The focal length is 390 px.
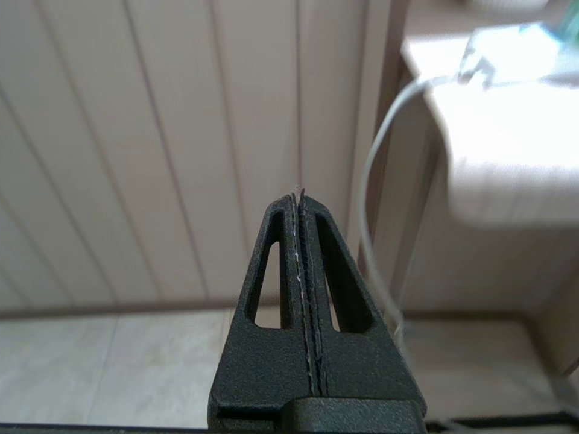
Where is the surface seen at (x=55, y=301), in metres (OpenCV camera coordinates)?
(-0.604, 0.217, 0.961)

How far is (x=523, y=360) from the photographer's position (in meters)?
0.92

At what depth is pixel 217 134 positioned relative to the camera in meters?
0.68

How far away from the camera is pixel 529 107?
0.32 meters

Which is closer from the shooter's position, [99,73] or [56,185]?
[99,73]

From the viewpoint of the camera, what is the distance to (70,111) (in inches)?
25.05

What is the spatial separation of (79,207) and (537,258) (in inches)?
38.01

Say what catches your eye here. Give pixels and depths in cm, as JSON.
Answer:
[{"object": "strip", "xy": [515, 50], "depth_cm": 33.1}]

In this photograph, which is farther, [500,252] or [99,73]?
[500,252]

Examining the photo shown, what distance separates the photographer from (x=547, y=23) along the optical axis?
0.43 meters

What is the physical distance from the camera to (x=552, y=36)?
0.33 meters

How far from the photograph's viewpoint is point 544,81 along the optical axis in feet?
1.11

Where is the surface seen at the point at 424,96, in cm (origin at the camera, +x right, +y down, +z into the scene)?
(11.7, -10.5, 35.1)

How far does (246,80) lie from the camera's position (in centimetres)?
62.3

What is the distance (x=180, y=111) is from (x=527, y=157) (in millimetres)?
521

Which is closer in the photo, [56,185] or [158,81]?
[158,81]

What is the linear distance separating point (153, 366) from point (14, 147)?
557mm
